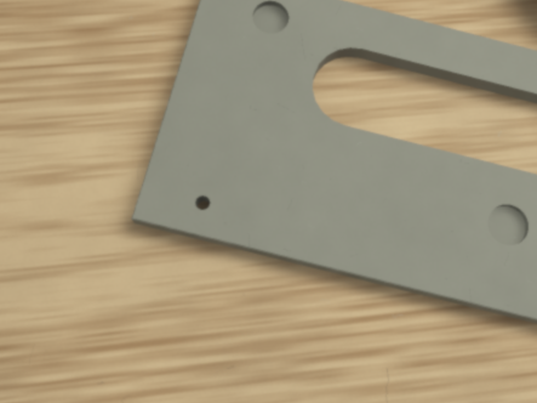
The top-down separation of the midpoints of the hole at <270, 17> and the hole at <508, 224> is 141 mm.
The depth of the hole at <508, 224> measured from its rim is 3 mm.
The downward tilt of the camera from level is 76 degrees.
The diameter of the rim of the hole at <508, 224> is 18 mm.
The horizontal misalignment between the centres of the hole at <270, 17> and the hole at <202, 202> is 92 mm.
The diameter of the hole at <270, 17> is 17 mm.
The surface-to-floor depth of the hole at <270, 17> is 4 mm.
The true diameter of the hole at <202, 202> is 6 mm.
